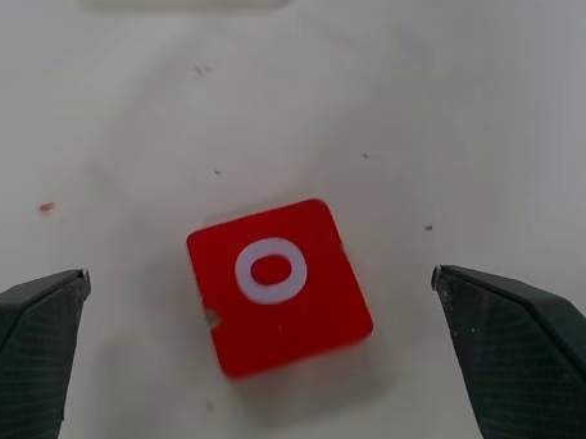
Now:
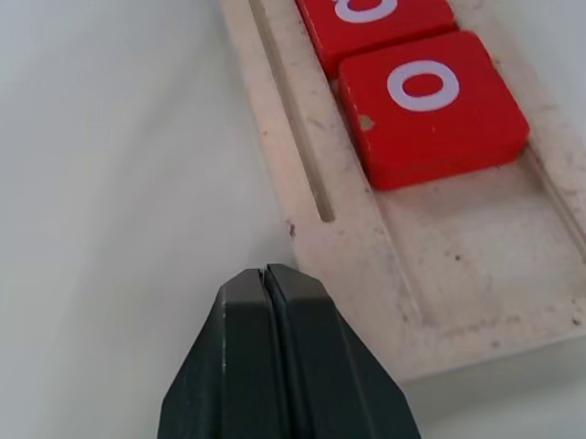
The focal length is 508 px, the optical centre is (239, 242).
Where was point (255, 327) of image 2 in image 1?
on the gripper
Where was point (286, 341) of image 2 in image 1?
on the gripper
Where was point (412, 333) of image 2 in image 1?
out of view
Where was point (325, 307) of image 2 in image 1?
on the gripper
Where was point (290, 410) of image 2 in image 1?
on the gripper
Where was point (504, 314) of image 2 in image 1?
out of view
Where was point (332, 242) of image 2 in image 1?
out of view
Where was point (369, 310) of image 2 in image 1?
out of view
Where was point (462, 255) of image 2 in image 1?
out of view
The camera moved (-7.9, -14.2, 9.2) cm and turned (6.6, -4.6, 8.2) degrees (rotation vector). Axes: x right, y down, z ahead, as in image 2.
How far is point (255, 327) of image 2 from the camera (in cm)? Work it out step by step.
Match in image 1: it moves with the camera, so can't triangulate
Estimated depth ≈ 7.0 cm
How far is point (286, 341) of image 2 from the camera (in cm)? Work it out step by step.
Match in image 1: it moves with the camera, so can't triangulate
Estimated depth ≈ 6.8 cm
